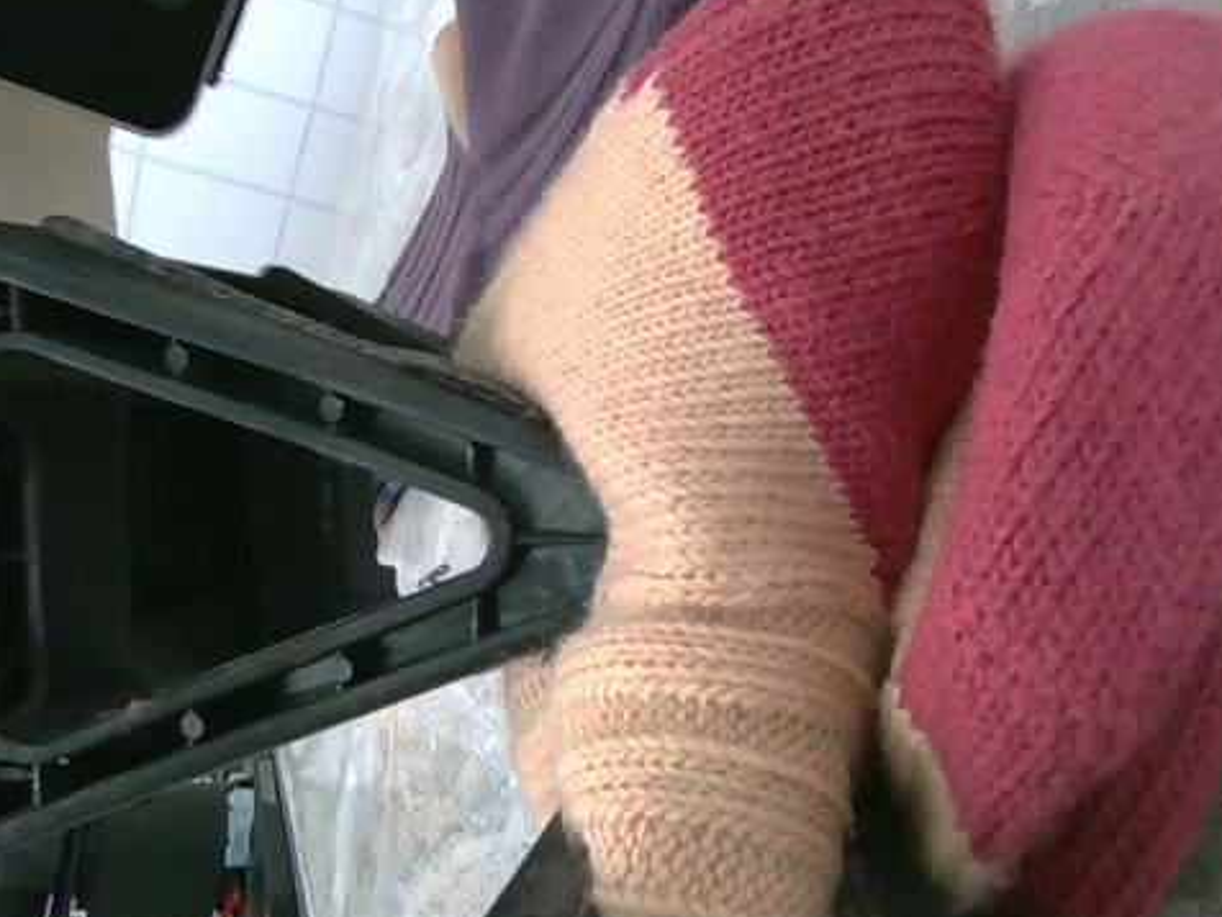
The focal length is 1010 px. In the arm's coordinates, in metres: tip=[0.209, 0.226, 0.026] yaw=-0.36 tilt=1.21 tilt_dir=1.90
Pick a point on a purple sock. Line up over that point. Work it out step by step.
Purple sock: at (545, 52)
Where the gripper would land: (899, 831)
Offset right in the picture ~ -0.084 m
Offset up in the picture ~ 0.165 m
Picture right, in the arm's axes = (cos(yaw), sin(yaw)) = (cos(-0.36), sin(-0.36)) = (0.936, -0.352)
Picture up, in the arm's axes = (-sin(yaw), cos(yaw)) = (0.352, 0.936)
Move = offset right * picture right + offset up * picture up = -0.084 * (0.936, -0.352) + 0.165 * (0.352, 0.936) = (-0.021, 0.184) m
New position = tip + move = (0.209, 0.226) + (-0.021, 0.184) = (0.188, 0.410) m
Length of the move = sqrt((-0.021)**2 + 0.184**2) = 0.185 m
Lined up already (within 0.02 m)? 0.185 >= 0.02, so no
